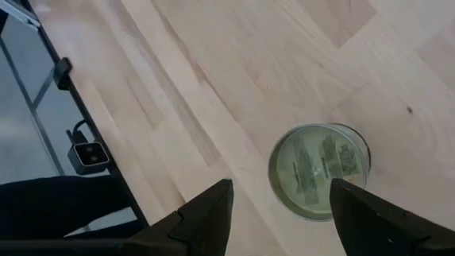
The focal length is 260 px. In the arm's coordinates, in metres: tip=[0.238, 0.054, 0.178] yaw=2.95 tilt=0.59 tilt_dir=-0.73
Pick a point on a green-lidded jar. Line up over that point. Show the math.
Green-lidded jar: pixel (319, 170)
Where the gripper would land: (338, 160)
Error right in the picture: about -0.016 m
Error up in the picture: about -0.009 m
Picture right, in the arm's axes = (cos(yaw), sin(yaw)) = (cos(2.95), sin(2.95)) = (-0.982, 0.190)
Picture up, in the arm's axes = (-sin(yaw), cos(yaw)) = (-0.190, -0.982)
Move = error right * picture right + error up * picture up = -0.016 * (-0.982, 0.190) + (-0.009) * (-0.190, -0.982) = (0.017, 0.006) m
New position = tip + move = (0.238, 0.054) + (0.017, 0.006) = (0.255, 0.060) m
Distance to move = sqrt(0.017^2 + 0.006^2) = 0.018 m
Lined up already (within 0.02 m)? 0.018 < 0.02, so yes
